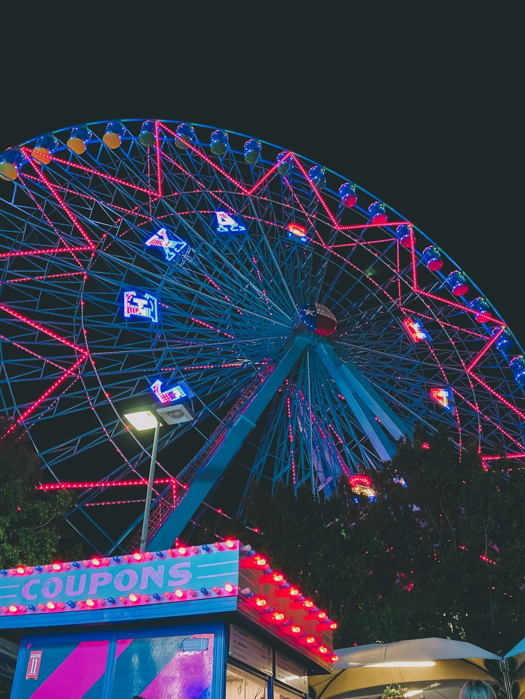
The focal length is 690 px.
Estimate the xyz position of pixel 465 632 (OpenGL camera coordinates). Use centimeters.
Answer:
(356, -497, -1202)

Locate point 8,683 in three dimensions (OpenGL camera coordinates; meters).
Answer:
(-3.12, -4.10, -8.42)

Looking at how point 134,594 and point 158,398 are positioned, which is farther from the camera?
point 158,398

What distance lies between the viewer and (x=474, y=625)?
11945mm

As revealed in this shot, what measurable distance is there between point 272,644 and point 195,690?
1.45 m

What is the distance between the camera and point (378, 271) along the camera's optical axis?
76.7ft

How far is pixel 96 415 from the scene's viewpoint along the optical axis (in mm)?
18562

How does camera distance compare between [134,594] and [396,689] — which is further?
[396,689]

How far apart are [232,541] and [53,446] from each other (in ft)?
40.1

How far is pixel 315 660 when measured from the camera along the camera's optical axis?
8.48m

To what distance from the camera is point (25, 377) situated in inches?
723

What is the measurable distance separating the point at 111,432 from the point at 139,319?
10.3 feet

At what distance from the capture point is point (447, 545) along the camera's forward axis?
1337 cm

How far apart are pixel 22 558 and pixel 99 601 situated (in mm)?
8617

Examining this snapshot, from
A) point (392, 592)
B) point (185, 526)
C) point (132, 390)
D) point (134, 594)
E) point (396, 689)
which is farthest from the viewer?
point (132, 390)

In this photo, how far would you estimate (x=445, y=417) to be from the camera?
856 inches

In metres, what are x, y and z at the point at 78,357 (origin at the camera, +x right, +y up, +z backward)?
(-5.02, -0.21, -18.72)

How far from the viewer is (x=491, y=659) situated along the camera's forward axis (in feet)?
28.3

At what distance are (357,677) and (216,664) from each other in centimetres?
360

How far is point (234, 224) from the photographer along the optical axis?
2067cm

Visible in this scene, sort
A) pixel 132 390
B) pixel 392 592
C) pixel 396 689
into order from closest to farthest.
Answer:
pixel 396 689 → pixel 392 592 → pixel 132 390

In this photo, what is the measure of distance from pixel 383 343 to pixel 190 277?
255 inches

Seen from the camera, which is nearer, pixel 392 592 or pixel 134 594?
pixel 134 594
